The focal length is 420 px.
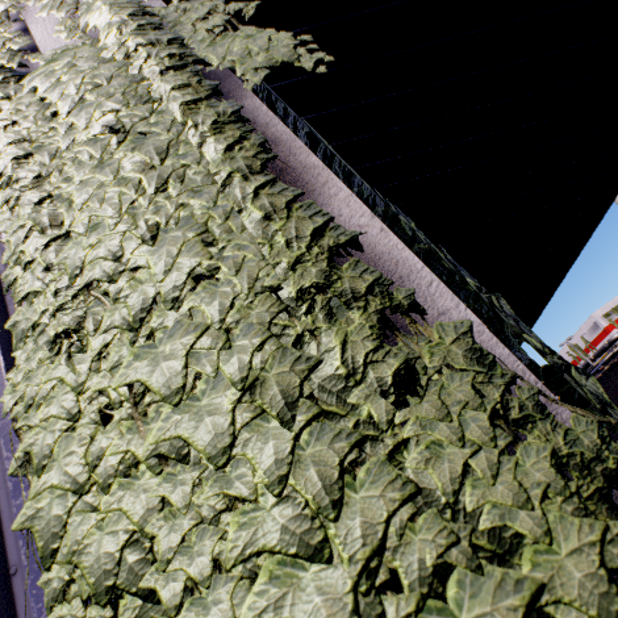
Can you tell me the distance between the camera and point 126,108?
162 cm

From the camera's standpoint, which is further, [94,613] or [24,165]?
[24,165]

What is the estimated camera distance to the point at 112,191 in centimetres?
143

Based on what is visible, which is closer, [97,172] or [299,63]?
[97,172]

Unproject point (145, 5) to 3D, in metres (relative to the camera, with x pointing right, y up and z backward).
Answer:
(-0.84, 1.55, -2.15)

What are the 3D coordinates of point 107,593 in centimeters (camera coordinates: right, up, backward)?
(-46, -65, -98)

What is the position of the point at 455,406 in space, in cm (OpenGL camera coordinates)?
(32, -22, -92)

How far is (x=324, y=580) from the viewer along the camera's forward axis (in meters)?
0.78

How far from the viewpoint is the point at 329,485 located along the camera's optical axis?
2.81 feet

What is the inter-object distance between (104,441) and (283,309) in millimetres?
616

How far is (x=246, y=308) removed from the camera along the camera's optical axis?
1.13 m

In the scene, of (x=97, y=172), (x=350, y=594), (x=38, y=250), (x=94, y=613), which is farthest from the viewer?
(x=38, y=250)

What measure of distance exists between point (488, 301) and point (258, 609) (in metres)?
0.93

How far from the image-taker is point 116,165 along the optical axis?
147 centimetres

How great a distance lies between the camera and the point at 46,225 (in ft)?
5.58

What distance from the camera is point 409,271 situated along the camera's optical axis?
1.22 metres

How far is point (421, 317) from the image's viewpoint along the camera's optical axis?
1.07 metres

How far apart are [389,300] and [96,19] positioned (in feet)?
7.02

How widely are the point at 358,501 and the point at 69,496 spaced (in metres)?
0.79

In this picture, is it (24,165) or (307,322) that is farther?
(24,165)

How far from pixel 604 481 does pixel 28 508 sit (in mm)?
1416

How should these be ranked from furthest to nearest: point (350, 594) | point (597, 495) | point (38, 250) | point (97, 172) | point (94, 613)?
point (38, 250) → point (97, 172) → point (94, 613) → point (597, 495) → point (350, 594)

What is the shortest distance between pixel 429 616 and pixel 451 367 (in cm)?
49
